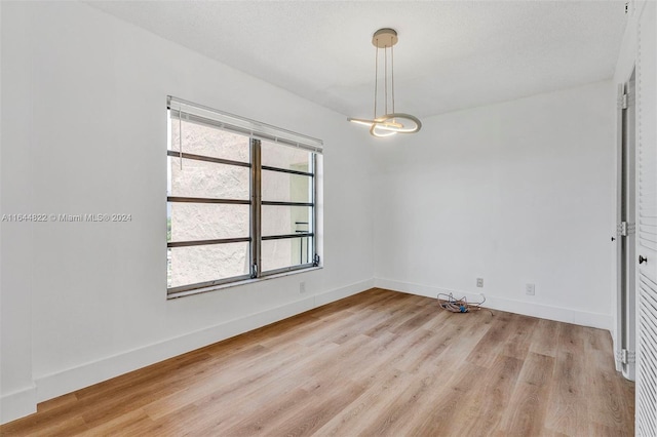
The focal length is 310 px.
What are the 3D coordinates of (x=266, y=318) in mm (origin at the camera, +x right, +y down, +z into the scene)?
(-664, 1070, 3342)

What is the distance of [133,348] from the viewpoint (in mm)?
2369

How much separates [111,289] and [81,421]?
2.67ft

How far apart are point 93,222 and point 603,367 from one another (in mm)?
3971

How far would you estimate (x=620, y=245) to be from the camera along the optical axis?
2.38 m

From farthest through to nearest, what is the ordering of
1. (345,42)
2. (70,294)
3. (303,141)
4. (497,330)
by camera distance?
1. (303,141)
2. (497,330)
3. (345,42)
4. (70,294)

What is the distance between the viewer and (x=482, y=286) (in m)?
4.01

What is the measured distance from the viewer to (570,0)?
204 centimetres

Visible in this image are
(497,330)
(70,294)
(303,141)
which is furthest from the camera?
(303,141)

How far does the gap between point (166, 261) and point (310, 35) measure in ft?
7.11

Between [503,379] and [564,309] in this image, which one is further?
[564,309]

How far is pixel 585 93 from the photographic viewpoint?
3.35 meters

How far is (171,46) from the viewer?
2.59 m

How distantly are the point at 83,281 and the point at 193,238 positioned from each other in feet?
2.83

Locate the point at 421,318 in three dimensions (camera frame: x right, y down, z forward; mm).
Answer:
(1067, 1149, 3590)

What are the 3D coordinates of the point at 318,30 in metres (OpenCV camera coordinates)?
(-0.07, -1.44, 2.39)

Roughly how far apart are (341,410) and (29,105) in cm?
264

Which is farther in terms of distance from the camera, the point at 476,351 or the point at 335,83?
the point at 335,83

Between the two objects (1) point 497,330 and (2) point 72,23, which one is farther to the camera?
(1) point 497,330

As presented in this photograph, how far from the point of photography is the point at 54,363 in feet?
6.63

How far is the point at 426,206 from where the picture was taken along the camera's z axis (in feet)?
14.7

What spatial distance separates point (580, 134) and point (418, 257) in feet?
7.77

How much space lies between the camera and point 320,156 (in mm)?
4094
